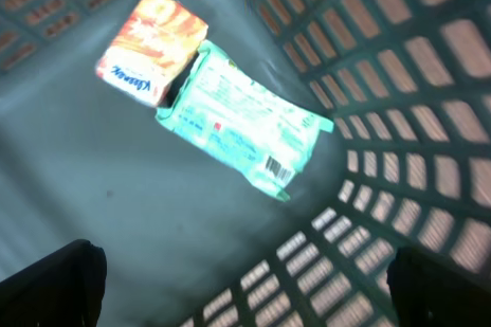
[request] Are you pointing at the mint packet closely enough that the miss is under 25 mm? Format: JSON
[reply] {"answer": false}
[request] Along the gripper's forward direction, how far do the fingertips have left to the mint packet, in millimeters? Format: JSON
[reply] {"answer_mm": 168}
